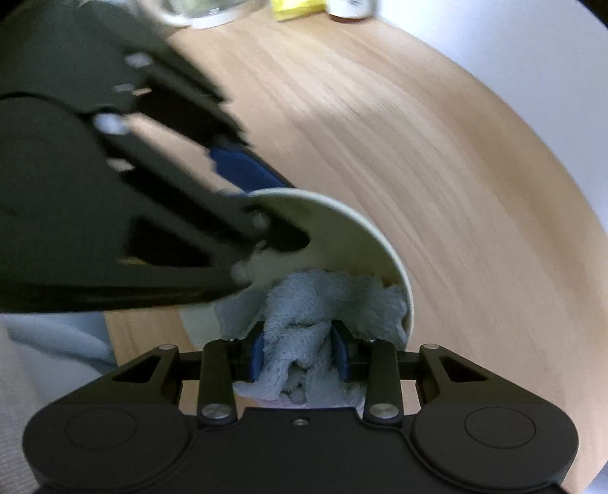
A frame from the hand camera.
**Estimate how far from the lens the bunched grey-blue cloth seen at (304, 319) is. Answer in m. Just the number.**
0.124

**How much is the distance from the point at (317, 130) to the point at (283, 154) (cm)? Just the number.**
4.2

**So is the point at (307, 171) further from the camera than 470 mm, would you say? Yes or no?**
No.

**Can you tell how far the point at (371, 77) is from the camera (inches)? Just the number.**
10.5

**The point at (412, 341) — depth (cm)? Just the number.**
17.9

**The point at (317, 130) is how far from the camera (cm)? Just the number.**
24.6

